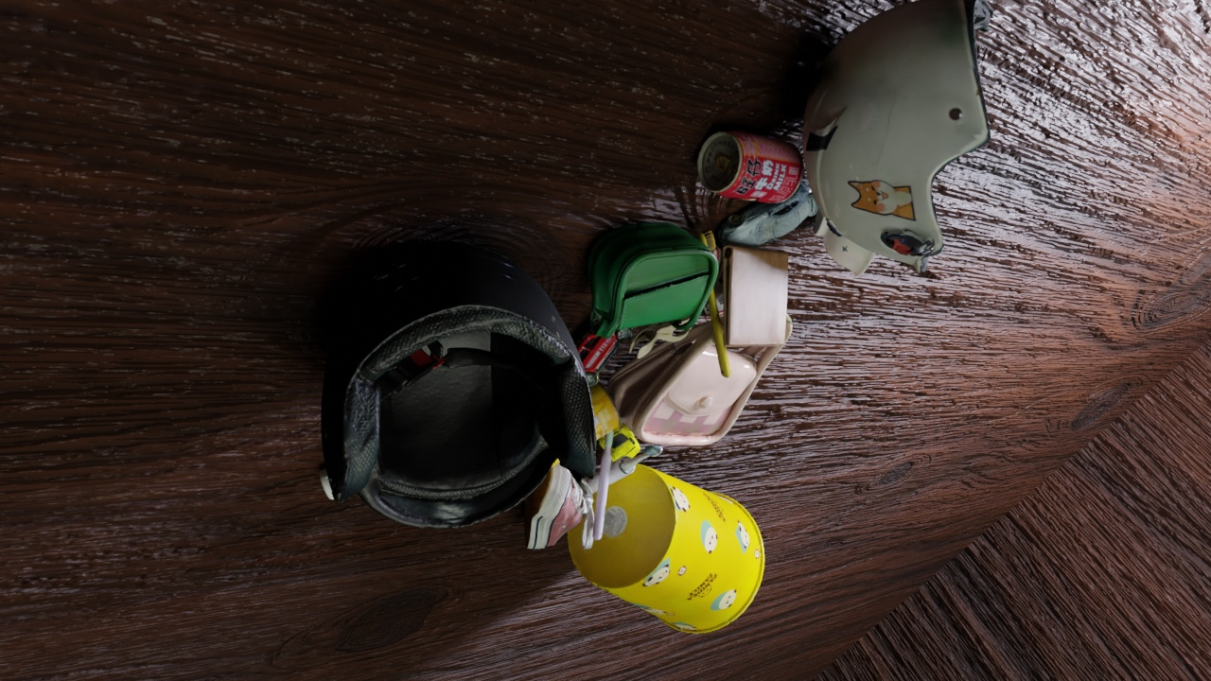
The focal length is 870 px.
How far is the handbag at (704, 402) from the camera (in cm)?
110.6
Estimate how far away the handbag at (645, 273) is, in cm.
92.7
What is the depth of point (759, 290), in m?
0.989
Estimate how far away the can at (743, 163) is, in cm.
88.3
